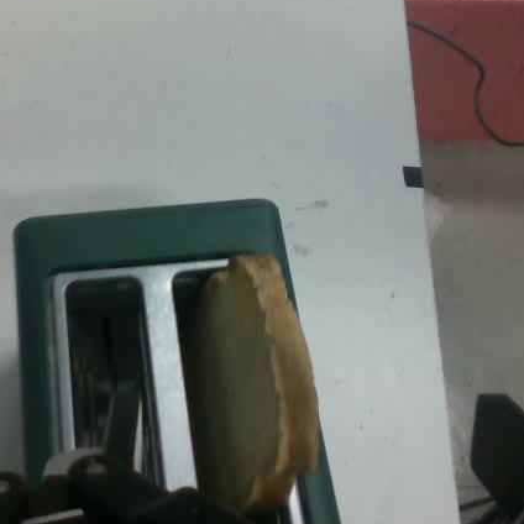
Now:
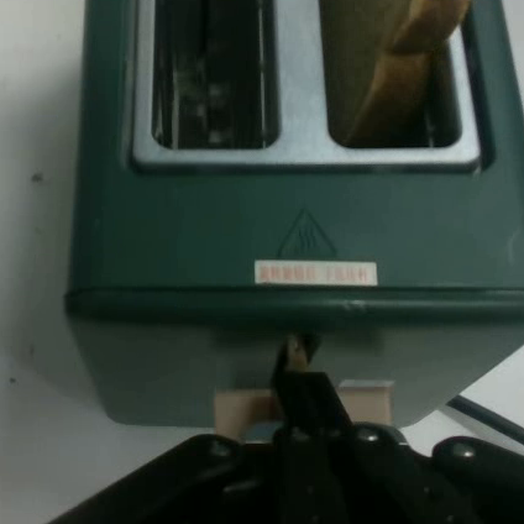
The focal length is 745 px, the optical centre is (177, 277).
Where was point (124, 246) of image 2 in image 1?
out of view
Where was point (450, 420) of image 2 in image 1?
out of view
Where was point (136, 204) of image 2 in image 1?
out of view
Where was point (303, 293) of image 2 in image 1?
out of view
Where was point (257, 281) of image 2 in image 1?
out of view
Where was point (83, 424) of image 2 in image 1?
out of view
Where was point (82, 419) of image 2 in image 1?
out of view
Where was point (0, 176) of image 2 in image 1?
out of view
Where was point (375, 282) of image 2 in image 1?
out of view
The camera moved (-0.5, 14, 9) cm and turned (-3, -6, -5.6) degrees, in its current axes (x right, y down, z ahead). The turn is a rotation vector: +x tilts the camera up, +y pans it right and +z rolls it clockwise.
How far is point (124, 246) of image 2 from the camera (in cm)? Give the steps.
Match in image 1: out of view, so can't triangulate
Depth by eye ≈ 19.4 cm
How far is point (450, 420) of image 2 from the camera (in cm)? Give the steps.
Match in image 1: out of view, so can't triangulate
Depth by eye ≈ 33.9 cm
